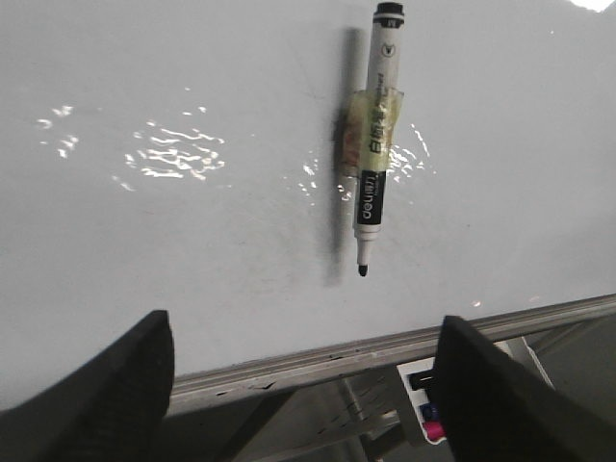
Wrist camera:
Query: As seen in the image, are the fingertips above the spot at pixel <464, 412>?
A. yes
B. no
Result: A
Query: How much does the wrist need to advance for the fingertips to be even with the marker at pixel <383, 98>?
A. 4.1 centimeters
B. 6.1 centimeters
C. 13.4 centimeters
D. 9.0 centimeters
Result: C
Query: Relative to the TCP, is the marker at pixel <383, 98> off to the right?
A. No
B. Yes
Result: B
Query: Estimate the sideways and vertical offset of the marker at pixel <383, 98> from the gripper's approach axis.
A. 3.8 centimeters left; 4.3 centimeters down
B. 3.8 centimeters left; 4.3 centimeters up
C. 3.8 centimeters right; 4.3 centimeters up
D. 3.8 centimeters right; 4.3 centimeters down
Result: C
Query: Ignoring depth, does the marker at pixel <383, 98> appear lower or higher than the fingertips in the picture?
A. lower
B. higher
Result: B
